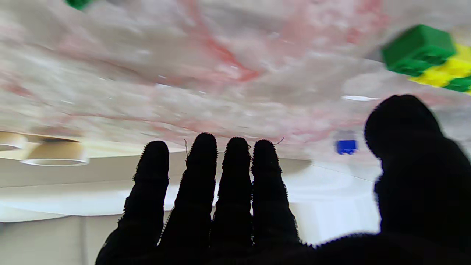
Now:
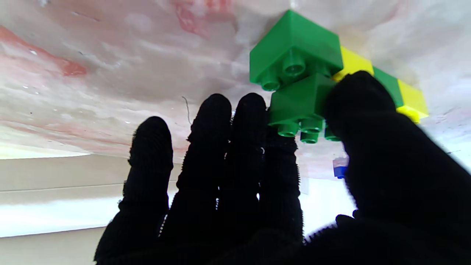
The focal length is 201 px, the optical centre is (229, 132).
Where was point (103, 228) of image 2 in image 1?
hidden
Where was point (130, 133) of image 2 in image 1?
[244, 125]
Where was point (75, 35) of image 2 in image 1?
[273, 53]
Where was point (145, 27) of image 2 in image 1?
[322, 43]
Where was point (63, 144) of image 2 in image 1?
[178, 140]
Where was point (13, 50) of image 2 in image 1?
[222, 67]
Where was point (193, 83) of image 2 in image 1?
[327, 76]
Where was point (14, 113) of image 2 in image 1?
[170, 114]
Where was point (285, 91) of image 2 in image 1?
[418, 71]
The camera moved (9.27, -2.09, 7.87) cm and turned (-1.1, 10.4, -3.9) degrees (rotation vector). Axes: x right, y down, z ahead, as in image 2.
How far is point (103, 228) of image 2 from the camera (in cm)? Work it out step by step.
In image 1: hidden, so can't triangulate
Estimated depth ≈ 38.8 cm
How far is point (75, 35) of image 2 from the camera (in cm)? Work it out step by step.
In image 1: (273, 53)
Lens distortion: small
Without the rotation = (273, 53) rotated by (1.1, -10.4, 3.9) degrees = (241, 52)
Parallax in x = 241 - 75 = 166 px
Pixels from centre = 241 - 229 = 12 px
Depth = (focal length * move right - pixels from centre * move ahead) / parallax = (201 * 9.27 - 12 * 7.87) / 166 = (1863.27 - 94.44) / 166 = 1768.83 / 166 = 10.7 cm
